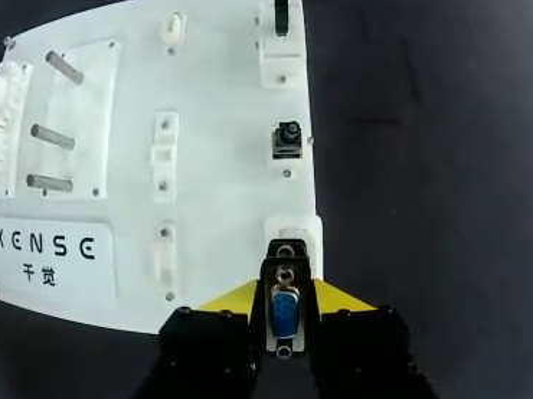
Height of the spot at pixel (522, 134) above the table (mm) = 0
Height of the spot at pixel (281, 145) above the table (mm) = 31
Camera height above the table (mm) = 196
